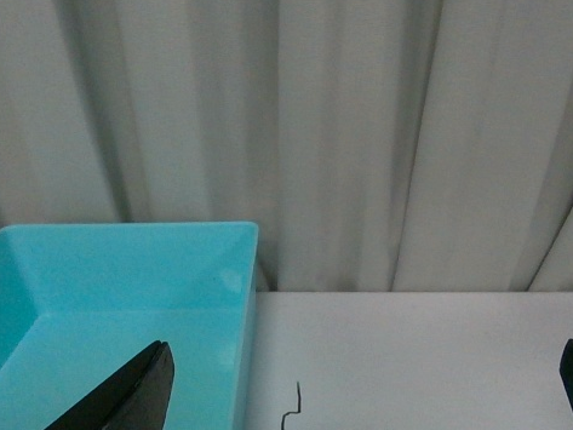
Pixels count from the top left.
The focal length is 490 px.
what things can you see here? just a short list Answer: turquoise bin, grey curtain, white table, black gripper fingers
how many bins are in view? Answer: just one
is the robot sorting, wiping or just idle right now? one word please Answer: idle
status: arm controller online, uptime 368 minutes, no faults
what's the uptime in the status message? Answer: 368 minutes
Which of the turquoise bin @ (x=122, y=227) or the surface at (x=376, y=26) is the shorter distance from the camera? Answer: surface at (x=376, y=26)
Now determine: the surface at (x=27, y=206) or the surface at (x=154, y=384), which is farther from the camera? Answer: surface at (x=27, y=206)
Distance from the surface at (x=154, y=384) to the turquoise bin @ (x=122, y=227), in centimetres? Digits only. Answer: 39.0
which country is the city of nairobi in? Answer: kenya
